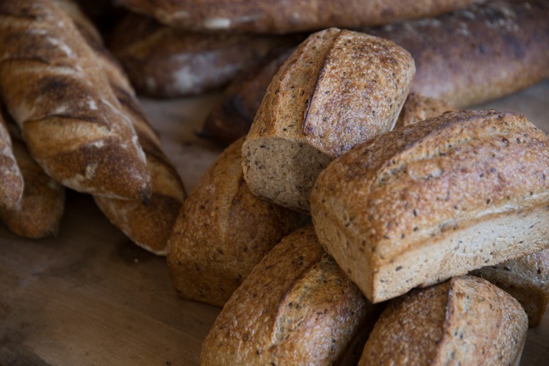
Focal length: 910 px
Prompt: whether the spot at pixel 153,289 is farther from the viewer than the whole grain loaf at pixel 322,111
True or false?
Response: True.

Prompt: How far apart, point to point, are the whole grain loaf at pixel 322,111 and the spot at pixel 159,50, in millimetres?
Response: Approximately 427 millimetres.

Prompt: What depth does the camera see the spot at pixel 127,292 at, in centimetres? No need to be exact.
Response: Its depth is about 86 centimetres.

